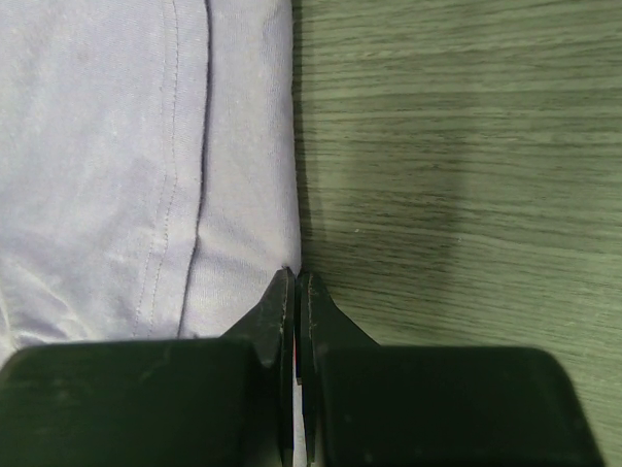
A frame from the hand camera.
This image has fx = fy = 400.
Prompt: For this photo, is pixel (562, 354) or pixel (92, 139) closer to the camera? Answer in a sentence.
Response: Between pixel (562, 354) and pixel (92, 139), the one closer to the camera is pixel (562, 354).

Prompt: Pixel (264, 187) or pixel (554, 345), farther from camera? Answer in a sentence.
Response: Comparing how far pixel (264, 187) and pixel (554, 345) are from the camera, the farther is pixel (264, 187).

Prompt: Now determine: pixel (200, 277) or pixel (273, 34), which is farther from the camera? Answer in a sentence.
Response: Of the pair pixel (200, 277) and pixel (273, 34), the one farther out is pixel (200, 277).

